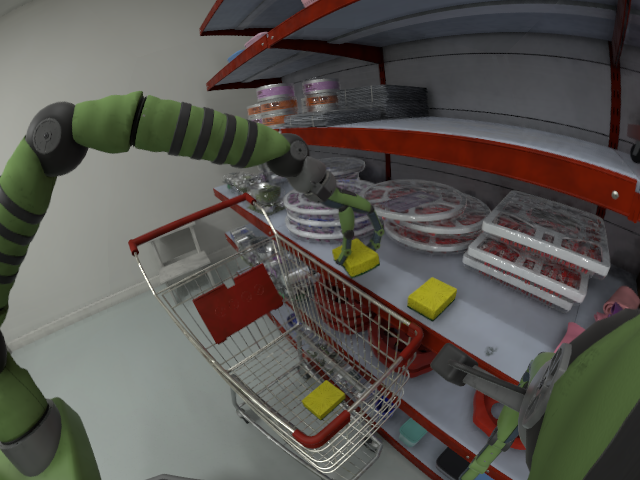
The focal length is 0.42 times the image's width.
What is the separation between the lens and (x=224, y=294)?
74.7cm

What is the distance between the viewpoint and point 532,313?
1.410 feet

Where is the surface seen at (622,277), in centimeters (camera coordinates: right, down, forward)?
(87.3, 10.8, 41.7)

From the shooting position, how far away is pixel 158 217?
188.1cm

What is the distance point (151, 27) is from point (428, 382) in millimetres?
2620

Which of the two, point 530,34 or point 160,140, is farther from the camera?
point 530,34

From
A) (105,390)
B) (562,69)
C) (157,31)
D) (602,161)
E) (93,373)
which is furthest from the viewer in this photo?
(157,31)

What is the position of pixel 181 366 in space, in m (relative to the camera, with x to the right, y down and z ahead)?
(-0.789, 0.720, 1.283)

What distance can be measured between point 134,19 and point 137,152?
1.078 m

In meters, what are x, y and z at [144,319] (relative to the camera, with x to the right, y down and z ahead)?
(-1.301, 0.589, 1.651)

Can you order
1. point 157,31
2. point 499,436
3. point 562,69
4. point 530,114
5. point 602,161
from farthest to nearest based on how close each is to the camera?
1. point 157,31
2. point 530,114
3. point 562,69
4. point 602,161
5. point 499,436

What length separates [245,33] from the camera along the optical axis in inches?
52.47

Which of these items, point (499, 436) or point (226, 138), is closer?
point (499, 436)

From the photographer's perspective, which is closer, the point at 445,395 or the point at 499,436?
the point at 499,436

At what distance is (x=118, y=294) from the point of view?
181.3 centimetres

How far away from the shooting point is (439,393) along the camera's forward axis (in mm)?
623

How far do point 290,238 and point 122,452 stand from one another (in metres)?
1.338

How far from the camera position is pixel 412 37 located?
0.741m

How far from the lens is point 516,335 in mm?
396

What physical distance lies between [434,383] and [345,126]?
0.740 metres

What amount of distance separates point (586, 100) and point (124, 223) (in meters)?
2.624

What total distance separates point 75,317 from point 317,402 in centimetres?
235.1

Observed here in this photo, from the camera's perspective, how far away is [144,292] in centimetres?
195.9
